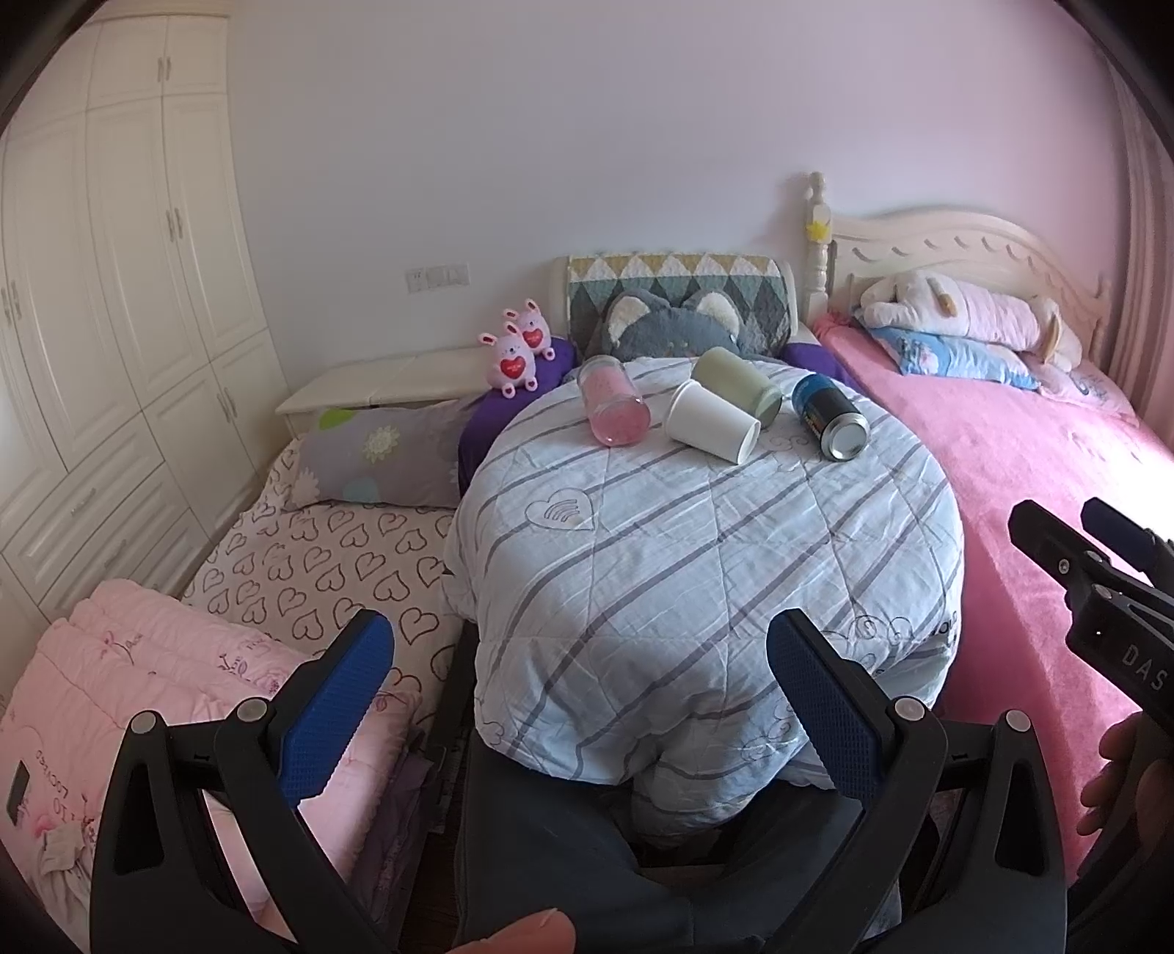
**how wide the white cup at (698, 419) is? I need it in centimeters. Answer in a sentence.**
The physical width of the white cup at (698, 419) comes out to 5.9 centimetres.

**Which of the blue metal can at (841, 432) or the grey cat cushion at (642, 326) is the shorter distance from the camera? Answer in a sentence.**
When the blue metal can at (841, 432) and the grey cat cushion at (642, 326) are compared by distance to the camera, the closer is the blue metal can.

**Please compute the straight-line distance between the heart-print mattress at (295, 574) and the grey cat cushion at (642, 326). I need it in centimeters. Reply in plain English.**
Straight-line distance, the heart-print mattress at (295, 574) to the grey cat cushion at (642, 326): 112.2 centimetres.

